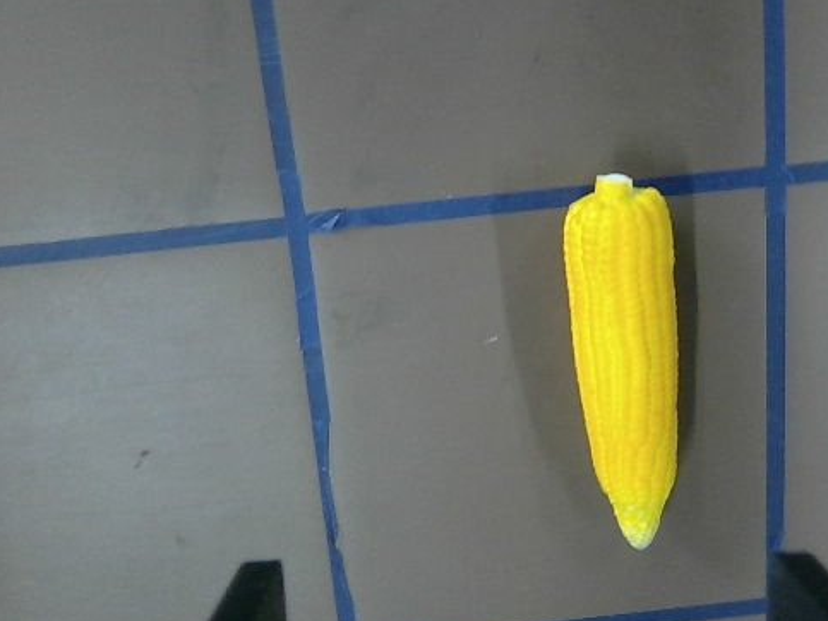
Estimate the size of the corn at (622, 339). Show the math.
True size ≈ 18.9 cm
Edges: (615, 174), (631, 544)
Size in the image = √((631 − 615)² + (544 − 174)²) = 370 px
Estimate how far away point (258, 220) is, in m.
0.391
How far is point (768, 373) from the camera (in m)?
0.420
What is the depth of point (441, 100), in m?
0.381
